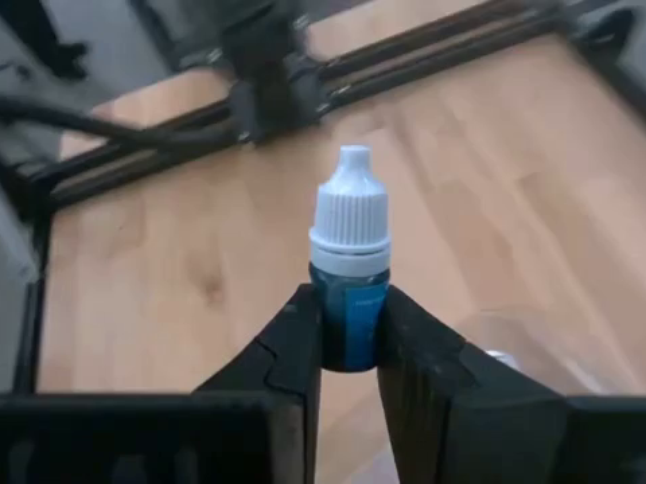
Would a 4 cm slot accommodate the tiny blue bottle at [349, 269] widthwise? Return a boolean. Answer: True
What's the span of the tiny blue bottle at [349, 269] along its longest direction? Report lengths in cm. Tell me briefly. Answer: 4.8 cm end to end.
